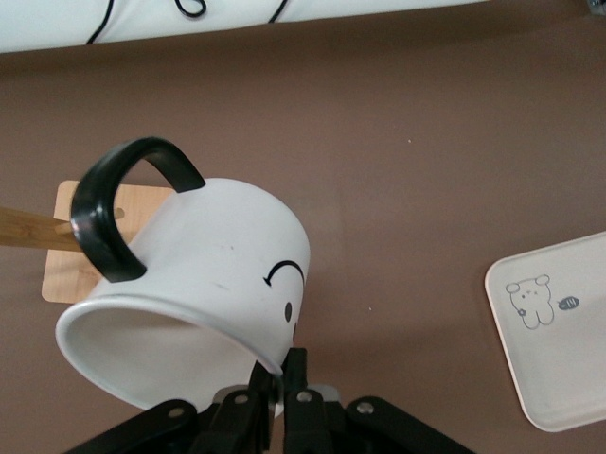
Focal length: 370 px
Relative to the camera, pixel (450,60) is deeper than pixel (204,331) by 0.317 m.
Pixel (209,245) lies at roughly 0.138 m from the camera.
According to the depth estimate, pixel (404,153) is 0.498 m from the camera.
